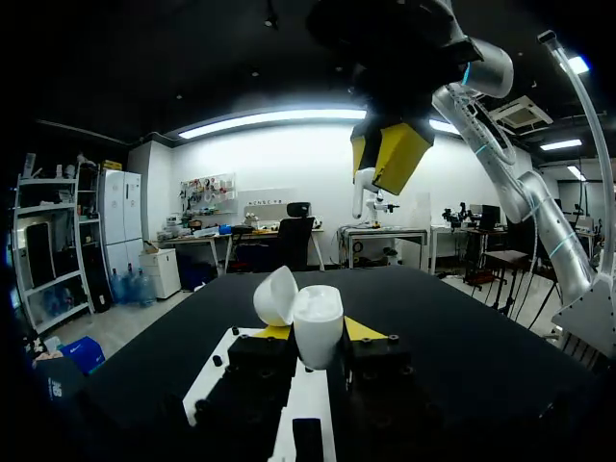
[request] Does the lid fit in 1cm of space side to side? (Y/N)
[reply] N
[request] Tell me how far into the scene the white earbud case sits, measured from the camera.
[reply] 9.1cm
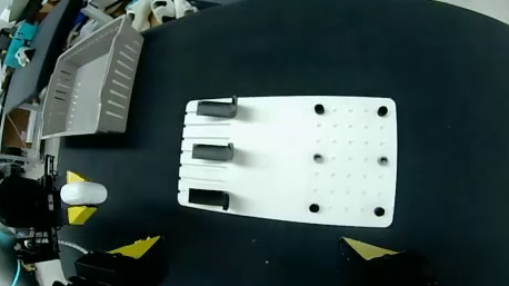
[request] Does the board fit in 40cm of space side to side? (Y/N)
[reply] Y
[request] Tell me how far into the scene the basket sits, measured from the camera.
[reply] 48.0cm
